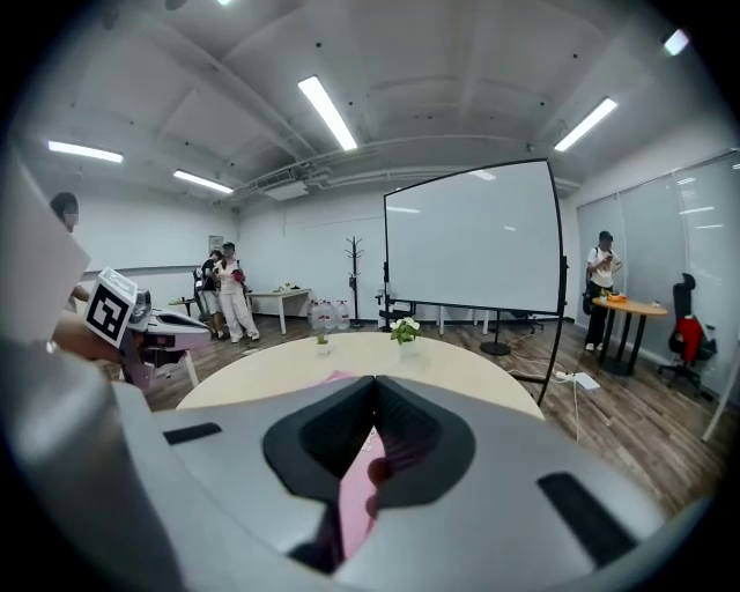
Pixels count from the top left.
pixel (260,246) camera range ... 3.88m
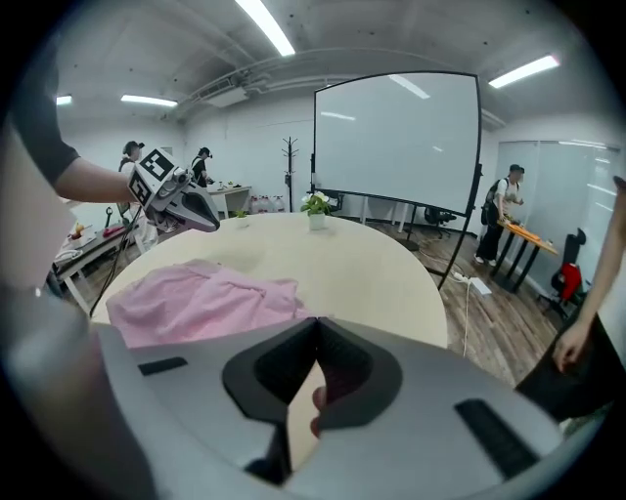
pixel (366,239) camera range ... 0.51m
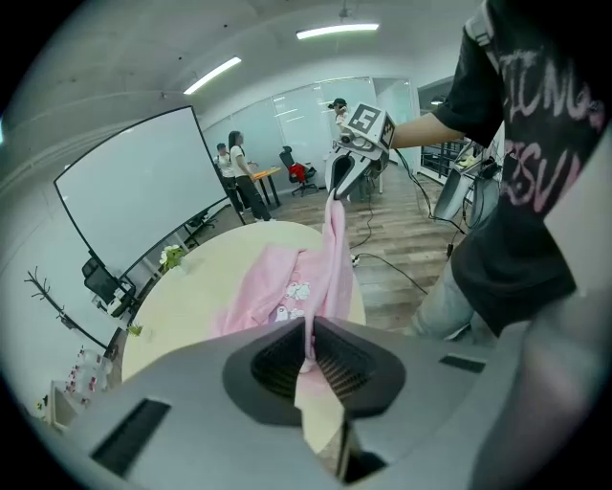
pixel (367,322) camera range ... 0.90m
